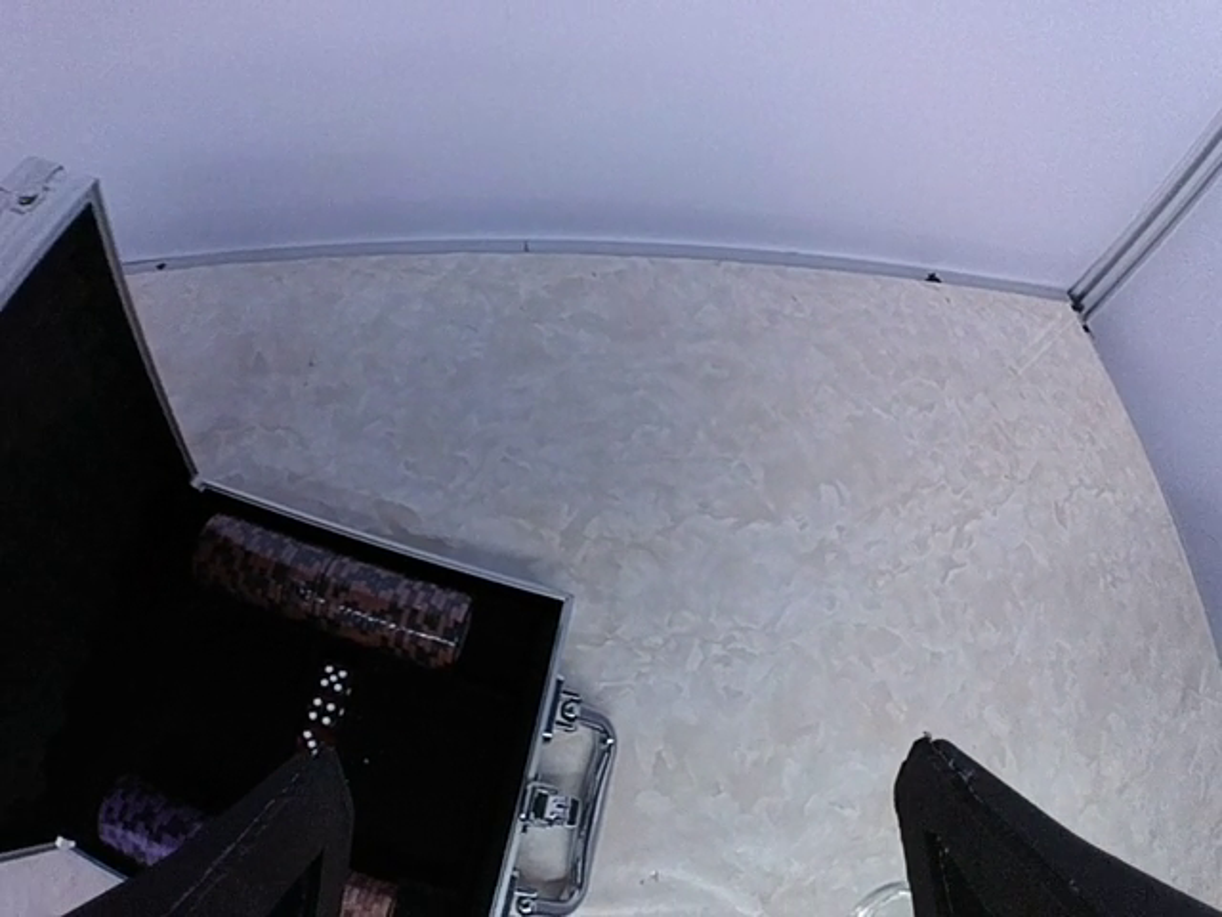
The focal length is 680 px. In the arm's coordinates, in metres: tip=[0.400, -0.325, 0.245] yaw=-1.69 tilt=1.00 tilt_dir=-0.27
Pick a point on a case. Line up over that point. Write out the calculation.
Case: at (142, 673)
Going straight down, the gripper lands at: (518, 809)
Offset right in the picture ~ -0.184 m
Offset up in the picture ~ 0.042 m
Picture right, in the arm's axes = (cos(yaw), sin(yaw)) = (cos(-1.69), sin(-1.69)) = (-0.119, -0.993)
Picture up, in the arm's axes = (-sin(yaw), cos(yaw)) = (0.993, -0.119)
Move = offset right * picture right + offset up * picture up = -0.184 * (-0.119, -0.993) + 0.042 * (0.993, -0.119) = (0.064, 0.178) m
Goal = tip + move = (0.400, -0.325) + (0.064, 0.178) = (0.464, -0.147) m
Length of the move = sqrt(0.064**2 + 0.178**2) = 0.189 m
Lined up before moving (within 0.02 m)? 0.189 >= 0.02, so no
